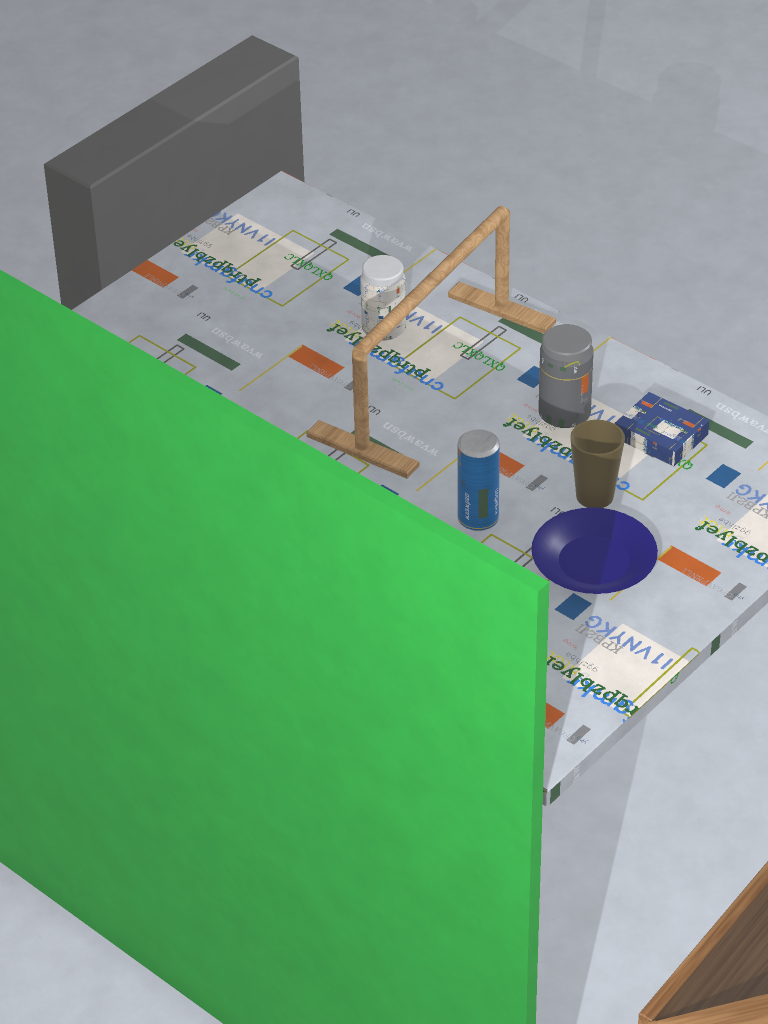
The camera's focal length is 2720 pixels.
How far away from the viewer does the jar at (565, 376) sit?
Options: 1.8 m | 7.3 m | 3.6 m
3.6 m
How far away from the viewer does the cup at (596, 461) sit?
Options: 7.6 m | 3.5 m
3.5 m
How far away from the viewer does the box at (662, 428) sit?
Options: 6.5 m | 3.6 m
3.6 m
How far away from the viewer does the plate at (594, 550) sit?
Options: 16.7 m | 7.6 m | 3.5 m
3.5 m
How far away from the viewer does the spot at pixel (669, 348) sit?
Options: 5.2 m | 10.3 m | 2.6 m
5.2 m
